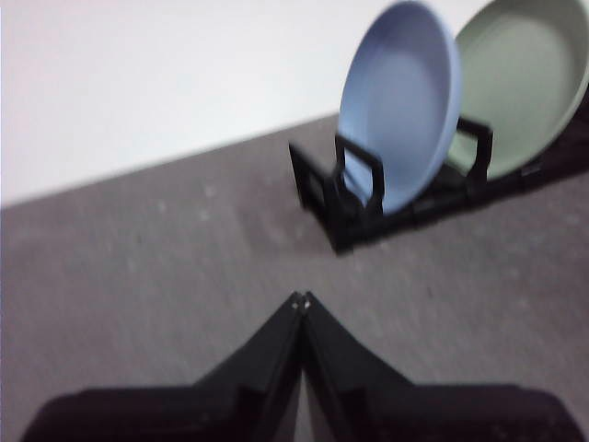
What's the distance from my viewpoint to the green plate @ (525, 83)?
About 406 mm.
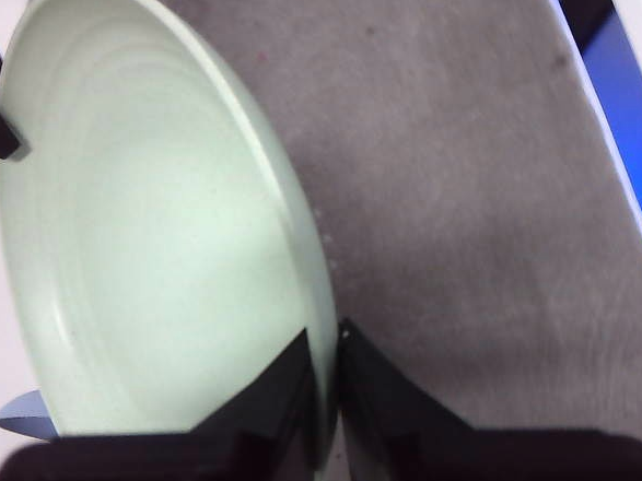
What's the distance from my viewpoint to the pale green plate @ (159, 223)?
About 176 mm.
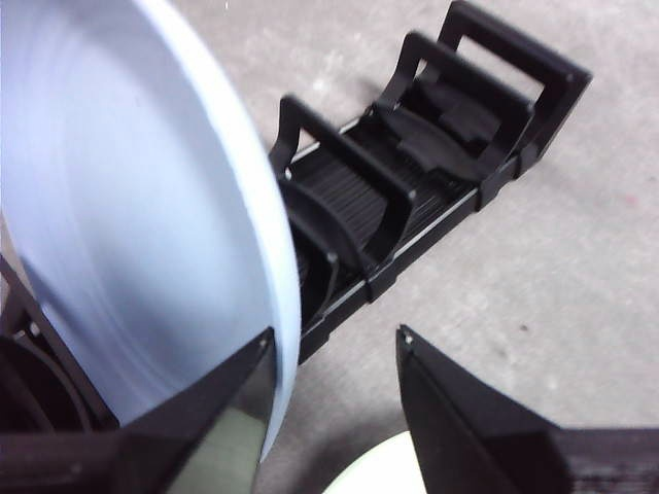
What's the distance from my viewpoint to the rack @ (412, 166)?
About 351 mm.
